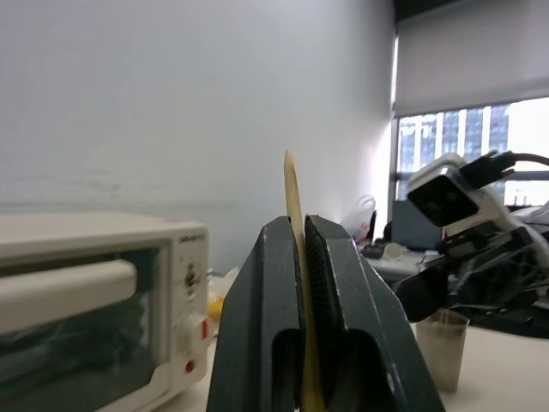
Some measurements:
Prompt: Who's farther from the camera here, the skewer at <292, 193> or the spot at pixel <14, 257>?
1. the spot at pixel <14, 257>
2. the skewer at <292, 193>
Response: 1

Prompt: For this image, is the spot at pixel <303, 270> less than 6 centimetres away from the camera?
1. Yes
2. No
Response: 2

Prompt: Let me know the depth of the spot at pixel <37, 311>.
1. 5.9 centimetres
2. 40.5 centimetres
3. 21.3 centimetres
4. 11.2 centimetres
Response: 3

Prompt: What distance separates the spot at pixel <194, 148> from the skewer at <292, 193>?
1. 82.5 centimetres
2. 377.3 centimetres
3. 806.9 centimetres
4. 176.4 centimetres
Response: 1

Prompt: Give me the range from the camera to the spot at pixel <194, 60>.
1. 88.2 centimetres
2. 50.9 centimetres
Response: 1

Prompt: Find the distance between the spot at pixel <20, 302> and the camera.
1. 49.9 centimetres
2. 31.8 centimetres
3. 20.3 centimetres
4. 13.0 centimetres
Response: 3

